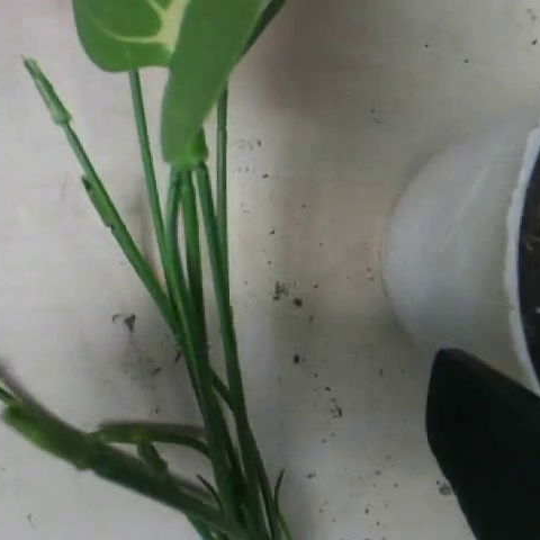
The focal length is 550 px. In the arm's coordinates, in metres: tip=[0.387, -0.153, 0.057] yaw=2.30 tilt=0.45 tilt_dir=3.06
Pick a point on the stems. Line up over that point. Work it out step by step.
Stems: pixel (197, 282)
Spot straight below the gripper: (141, 332)
Gap right in the image ≈ 0.017 m
Gap up in the image ≈ 0.016 m
Image right, in the arm's axes = (cos(yaw), sin(yaw)) = (cos(2.30), sin(2.30)) = (-0.666, 0.746)
Image up, in the arm's axes = (-sin(yaw), cos(yaw)) = (-0.746, -0.666)
Move = gap right * image right + gap up * image up = 0.017 * (-0.666, 0.746) + 0.016 * (-0.746, -0.666) = (-0.023, 0.002) m
New position = tip + move = (0.387, -0.153) + (-0.023, 0.002) = (0.364, -0.151) m
Distance to move = sqrt((-0.023)^2 + 0.002^2) = 0.023 m
Already lined up (within 0.02 m)? 0.023 >= 0.02, so no
